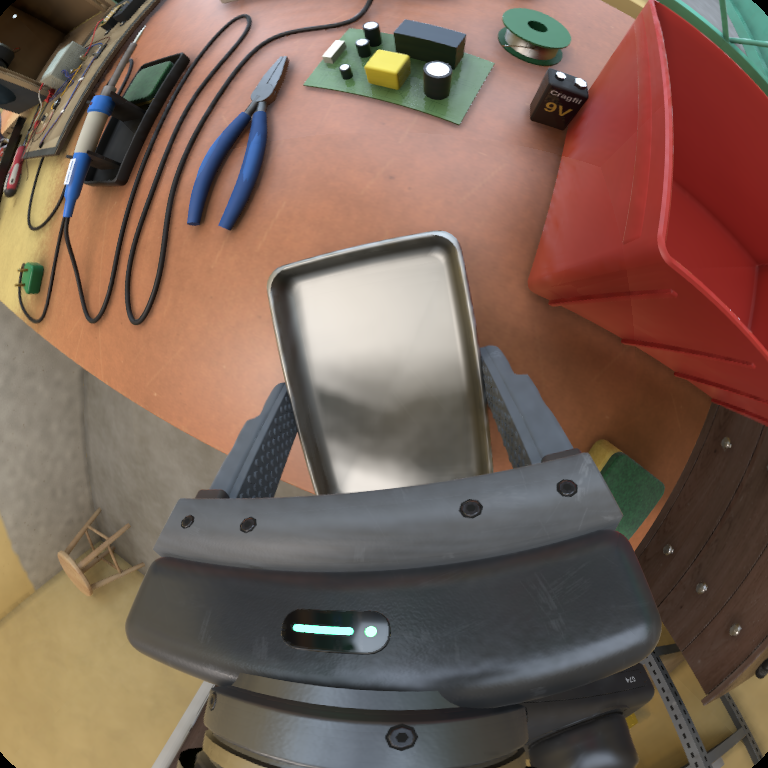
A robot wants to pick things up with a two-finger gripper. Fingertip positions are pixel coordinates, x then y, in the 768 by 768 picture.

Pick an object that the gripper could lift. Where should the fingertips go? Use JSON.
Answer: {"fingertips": [[206, 144], [289, 154]]}

